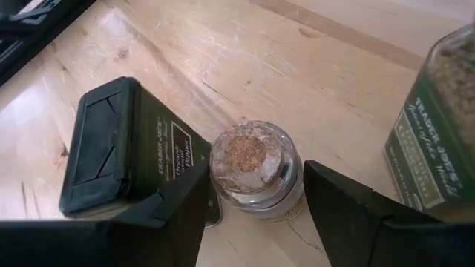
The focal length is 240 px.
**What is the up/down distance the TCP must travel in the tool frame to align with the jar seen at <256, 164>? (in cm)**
up by 1.2

